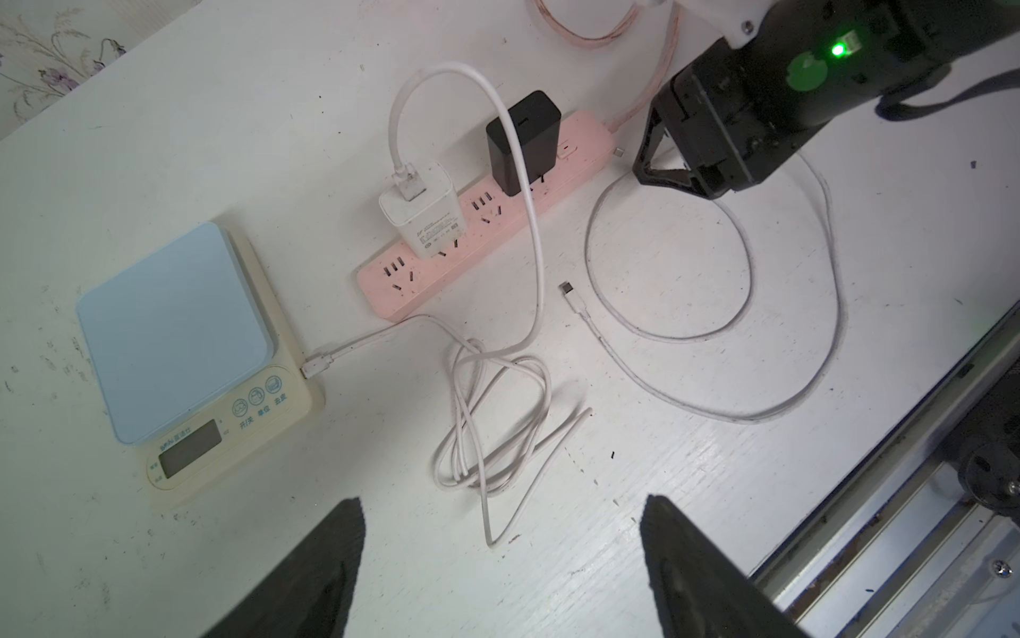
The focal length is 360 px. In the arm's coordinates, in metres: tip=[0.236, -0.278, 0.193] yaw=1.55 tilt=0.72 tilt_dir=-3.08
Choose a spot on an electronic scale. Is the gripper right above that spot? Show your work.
Electronic scale: at (171, 331)
Going straight down, the gripper lands at: (520, 448)
Offset right in the picture: about -0.263 m
Offset up in the picture: about 0.080 m
Picture right, in the arm's axes = (cos(yaw), sin(yaw)) = (cos(1.55), sin(1.55)) = (0.021, 1.000)
Picture up, in the arm's axes = (-sin(yaw), cos(yaw)) = (-1.000, 0.021)
Move = offset right * picture right + offset up * picture up = -0.263 * (0.021, 1.000) + 0.080 * (-1.000, 0.021) = (-0.086, -0.261) m
Goal = tip + move = (0.236, -0.278) + (-0.086, -0.261) = (0.150, -0.539) m
Distance to move = sqrt((-0.086)^2 + (-0.261)^2) = 0.275 m
Lined up (within 0.02 m)? 0.275 >= 0.02, so no
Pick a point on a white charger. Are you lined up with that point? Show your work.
White charger: at (422, 212)
Going straight down, the gripper lands at: (520, 448)
Offset right in the picture: about -0.057 m
Offset up in the picture: about 0.137 m
Picture right, in the arm's axes = (cos(yaw), sin(yaw)) = (cos(1.55), sin(1.55)) = (0.021, 1.000)
Picture up, in the arm's axes = (-sin(yaw), cos(yaw)) = (-1.000, 0.021)
Move = offset right * picture right + offset up * picture up = -0.057 * (0.021, 1.000) + 0.137 * (-1.000, 0.021) = (-0.138, -0.054) m
Goal = tip + move = (0.236, -0.278) + (-0.138, -0.054) = (0.098, -0.332) m
Distance to move = sqrt((-0.138)^2 + (-0.054)^2) = 0.148 m
Lined up (within 0.02 m)? 0.148 >= 0.02, so no
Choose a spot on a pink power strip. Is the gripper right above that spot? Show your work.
Pink power strip: at (397, 282)
Going straight down, the gripper lands at: (520, 448)
Offset right in the picture: about -0.092 m
Offset up in the picture: about 0.114 m
Picture right, in the arm's axes = (cos(yaw), sin(yaw)) = (cos(1.55), sin(1.55)) = (0.021, 1.000)
Picture up, in the arm's axes = (-sin(yaw), cos(yaw)) = (-1.000, 0.021)
Move = offset right * picture right + offset up * picture up = -0.092 * (0.021, 1.000) + 0.114 * (-1.000, 0.021) = (-0.116, -0.090) m
Goal = tip + move = (0.236, -0.278) + (-0.116, -0.090) = (0.120, -0.368) m
Distance to move = sqrt((-0.116)^2 + (-0.090)^2) = 0.147 m
Lined up (within 0.02 m)? 0.147 >= 0.02, so no
